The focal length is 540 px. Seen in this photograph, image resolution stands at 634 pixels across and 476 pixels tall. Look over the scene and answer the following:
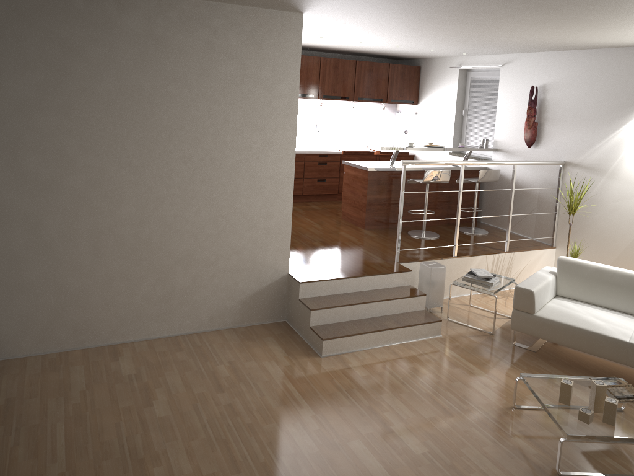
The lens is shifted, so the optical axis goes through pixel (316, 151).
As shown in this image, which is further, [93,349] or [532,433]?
[93,349]

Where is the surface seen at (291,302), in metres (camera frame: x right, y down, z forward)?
(-0.23, 1.37, 4.93)

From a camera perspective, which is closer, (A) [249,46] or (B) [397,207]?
(A) [249,46]

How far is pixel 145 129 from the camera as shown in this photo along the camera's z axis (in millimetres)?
4296

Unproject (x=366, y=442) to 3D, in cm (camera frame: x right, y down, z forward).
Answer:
(30, 179, 332)

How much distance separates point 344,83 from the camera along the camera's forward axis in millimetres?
8377

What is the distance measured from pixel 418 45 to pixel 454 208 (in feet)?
7.48

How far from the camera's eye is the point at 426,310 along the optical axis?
5499 millimetres

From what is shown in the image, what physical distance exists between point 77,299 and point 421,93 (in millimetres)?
6302

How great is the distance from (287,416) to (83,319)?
1835 millimetres

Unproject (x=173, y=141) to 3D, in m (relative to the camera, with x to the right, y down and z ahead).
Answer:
(-1.17, -0.08, 4.40)

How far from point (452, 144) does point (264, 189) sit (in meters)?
4.30

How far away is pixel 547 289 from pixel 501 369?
888mm

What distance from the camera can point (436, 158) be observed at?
8599mm

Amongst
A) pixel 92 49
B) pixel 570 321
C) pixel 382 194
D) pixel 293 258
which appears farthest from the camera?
pixel 382 194

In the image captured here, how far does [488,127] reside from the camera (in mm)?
7761

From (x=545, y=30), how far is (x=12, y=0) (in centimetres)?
432

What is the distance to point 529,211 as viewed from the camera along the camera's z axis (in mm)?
6916

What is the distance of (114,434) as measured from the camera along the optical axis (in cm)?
326

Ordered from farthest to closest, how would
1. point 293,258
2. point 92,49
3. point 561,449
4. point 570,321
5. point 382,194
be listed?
point 382,194
point 293,258
point 570,321
point 92,49
point 561,449

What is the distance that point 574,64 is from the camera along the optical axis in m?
6.33

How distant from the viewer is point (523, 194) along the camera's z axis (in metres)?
7.00

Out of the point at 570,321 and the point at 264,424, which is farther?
the point at 570,321
